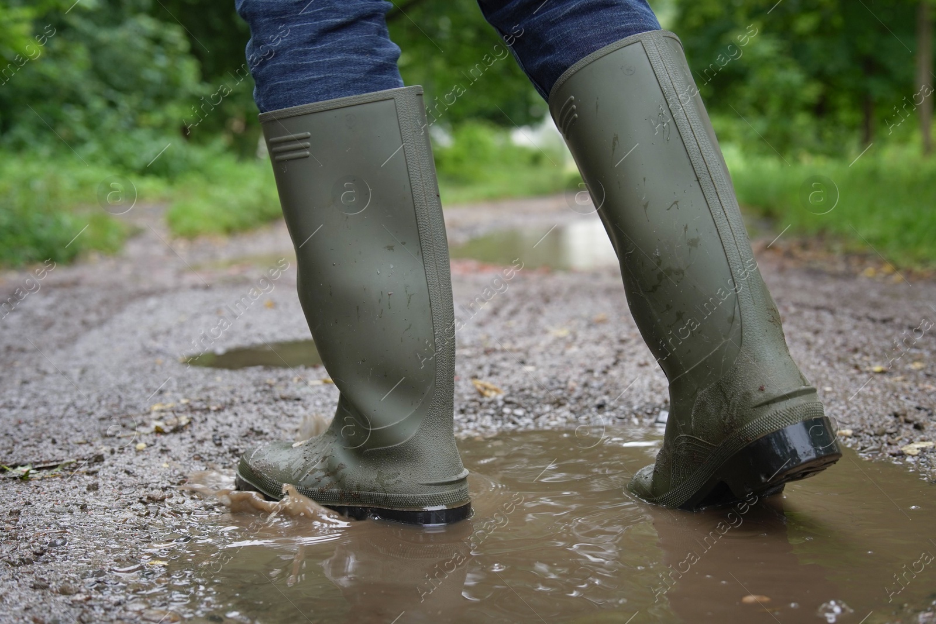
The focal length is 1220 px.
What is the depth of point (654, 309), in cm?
100.2
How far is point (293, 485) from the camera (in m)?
1.030
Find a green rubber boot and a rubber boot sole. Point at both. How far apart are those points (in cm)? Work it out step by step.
Green rubber boot: pixel (688, 278), depth ≈ 99.3 cm
Rubber boot sole: pixel (378, 511), depth ≈ 101.7 cm
Gap across the image ≈ 31.9 cm
Depth gap = 101.7 - 99.3 = 2.4 cm
Total distance = √(gap across the image² + depth gap²) = √(31.9² + 2.4²) = 32.0 cm
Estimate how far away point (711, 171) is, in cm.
99.4
